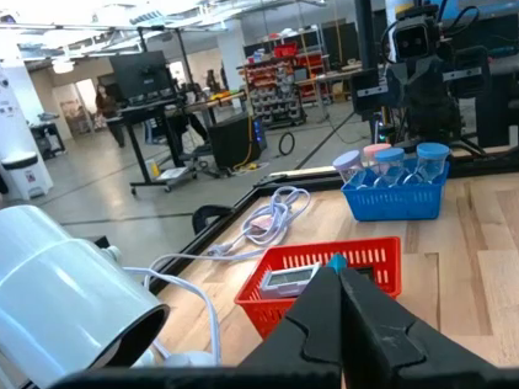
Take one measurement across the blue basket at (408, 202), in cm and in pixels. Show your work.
Real size ≈ 13.8 cm
Opposite edges: (351, 211), (443, 190)
Apparent size = sqrt((443 - 351)^2 + (211 - 190)^2) = 94 px
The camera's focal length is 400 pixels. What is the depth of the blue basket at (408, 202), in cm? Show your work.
Depth = focal length * real size / apparent size = 400 * 13.8 / 94 = 58.7 cm
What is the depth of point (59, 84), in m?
5.099
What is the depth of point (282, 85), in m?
5.071
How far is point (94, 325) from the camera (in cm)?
29.1
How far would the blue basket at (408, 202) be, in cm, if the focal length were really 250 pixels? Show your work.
Depth = focal length * real size / apparent size = 250 * 13.8 / 94 = 36.7 cm
